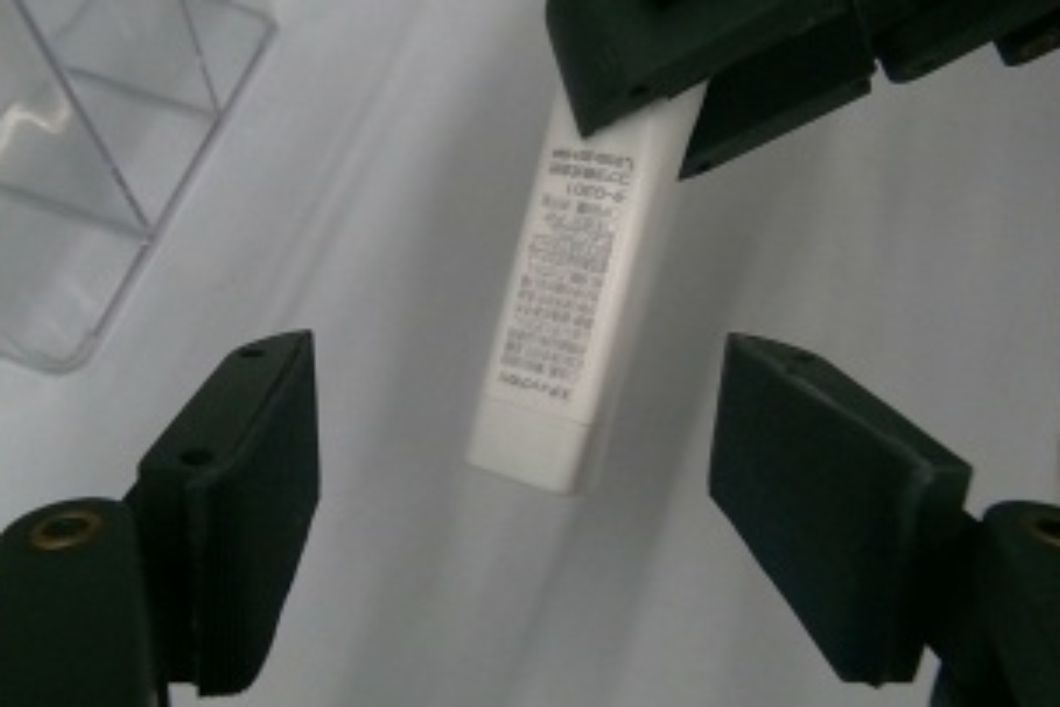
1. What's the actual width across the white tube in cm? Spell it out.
two centimetres
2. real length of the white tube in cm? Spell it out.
six centimetres
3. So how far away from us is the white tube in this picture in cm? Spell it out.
twelve centimetres
